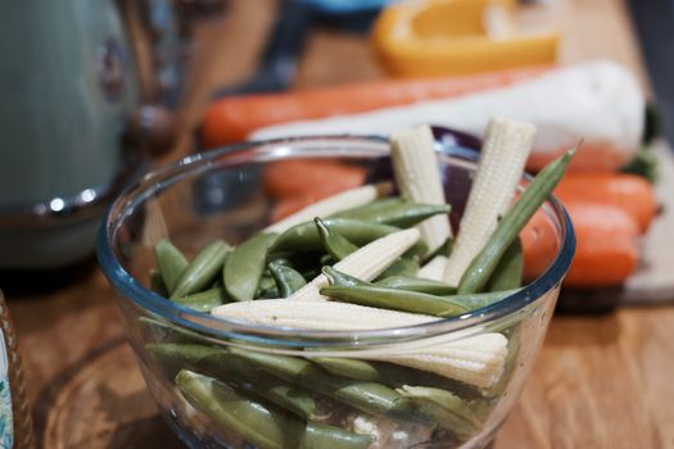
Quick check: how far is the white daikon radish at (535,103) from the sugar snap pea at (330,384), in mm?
About 307 millimeters apart.
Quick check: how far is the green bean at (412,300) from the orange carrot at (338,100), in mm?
About 351 millimeters apart.
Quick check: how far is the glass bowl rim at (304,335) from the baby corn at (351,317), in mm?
About 29 millimeters apart.
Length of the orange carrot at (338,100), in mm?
Approximately 197 millimeters.
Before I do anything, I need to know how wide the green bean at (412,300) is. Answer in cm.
Roughly 1.1 centimeters.
